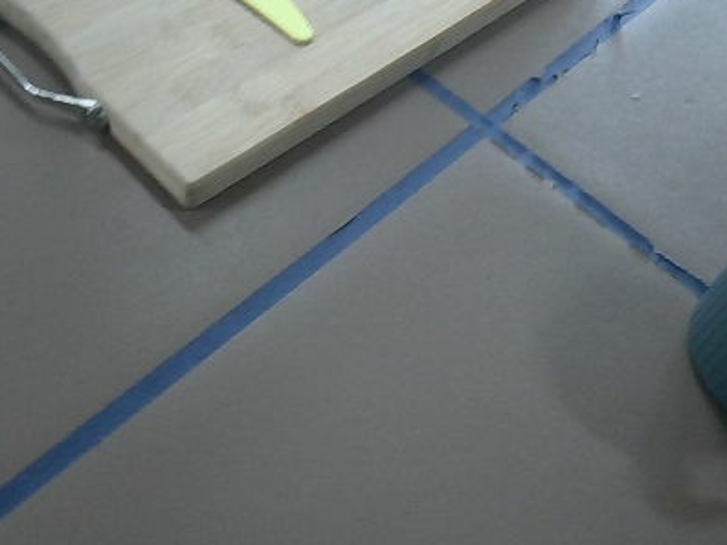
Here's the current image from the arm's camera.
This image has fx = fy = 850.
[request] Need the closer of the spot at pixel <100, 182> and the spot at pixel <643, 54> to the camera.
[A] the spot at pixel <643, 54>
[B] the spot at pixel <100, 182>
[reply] B
